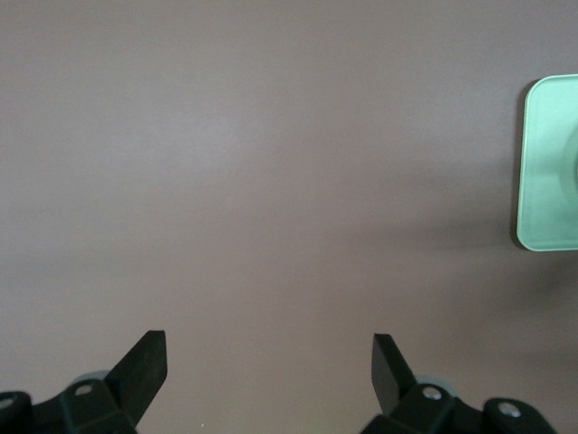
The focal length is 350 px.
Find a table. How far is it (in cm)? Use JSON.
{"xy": [270, 353], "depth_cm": 62.0}
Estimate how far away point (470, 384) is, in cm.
60.9
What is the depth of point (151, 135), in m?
0.56
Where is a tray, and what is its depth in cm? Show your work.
Location: (551, 163)
Endpoints: (546, 77), (546, 251)
Size in pixels = 251 - 77 = 174 px
Physical size ≈ 26.8 cm
Distance from the camera = focal length · physical size / size in pixels = 350 · 26.8 / 174 = 53.9 cm
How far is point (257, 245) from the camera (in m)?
0.59
